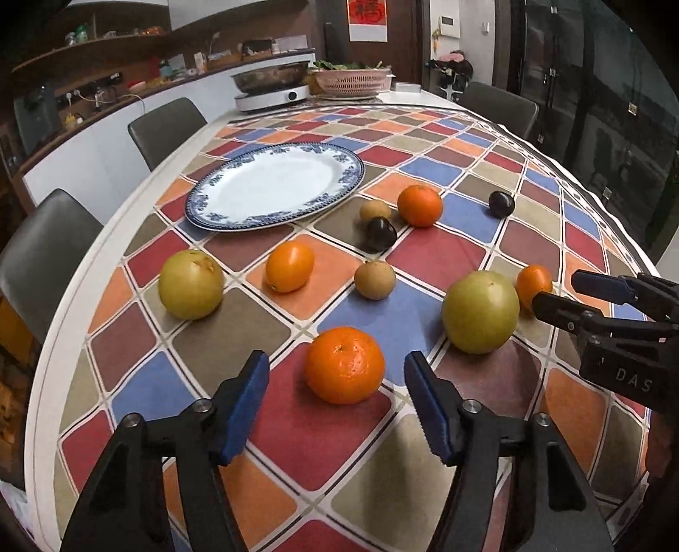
If the small tan fruit at pixel (376, 277) and the large orange at pixel (345, 361) were both measured, the longer would be the large orange.
the on-screen vertical direction for getting the blue-rimmed white plate at pixel (267, 187) to the large orange at pixel (345, 361) is down
To place the small tan fruit at pixel (376, 277) at the blue-rimmed white plate at pixel (267, 187), the robot would have to move it horizontally to the left in the image.
toward the blue-rimmed white plate at pixel (267, 187), the camera-relative depth direction for the small tan fruit at pixel (376, 277): farther
Vertical direction of the blue-rimmed white plate at pixel (267, 187) from the small tan fruit at pixel (376, 277) in the frame: up
Along the camera's depth axis, the blue-rimmed white plate at pixel (267, 187) relative to the large orange at pixel (345, 361) is farther.
